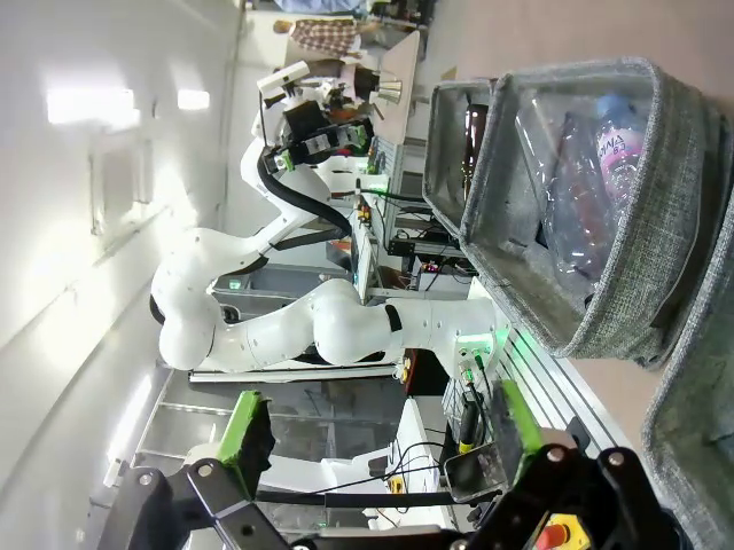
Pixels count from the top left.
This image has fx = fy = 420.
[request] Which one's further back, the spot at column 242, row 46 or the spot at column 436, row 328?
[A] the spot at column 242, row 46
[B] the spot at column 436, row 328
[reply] [A]
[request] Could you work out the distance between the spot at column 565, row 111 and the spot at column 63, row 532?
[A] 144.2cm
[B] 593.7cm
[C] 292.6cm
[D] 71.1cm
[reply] [C]
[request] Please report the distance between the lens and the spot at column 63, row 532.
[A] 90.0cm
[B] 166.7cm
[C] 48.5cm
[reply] [B]
